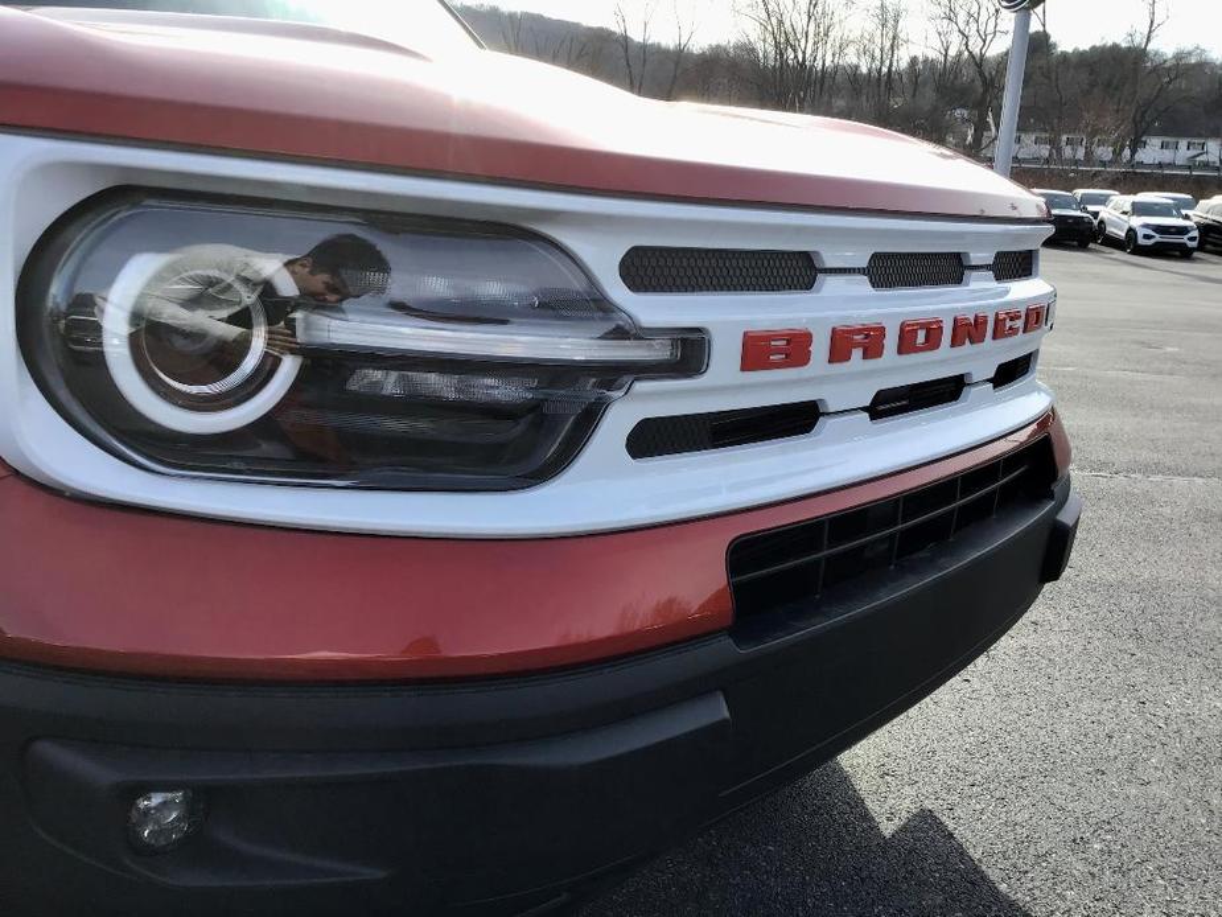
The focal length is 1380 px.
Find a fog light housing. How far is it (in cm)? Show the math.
Pixel: (164, 819)
Edge pixels: (128, 837), (202, 801)
Size in the image = sqrt((202 - 128)^2 + (837 - 801)^2) = 82 px
Physical size ≈ 6.7 cm
Depth = focal length * physical size / size in the image = 1380 * 6.7 / 82 = 112.8 cm
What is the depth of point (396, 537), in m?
1.157
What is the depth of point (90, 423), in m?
1.114
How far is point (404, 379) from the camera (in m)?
1.188
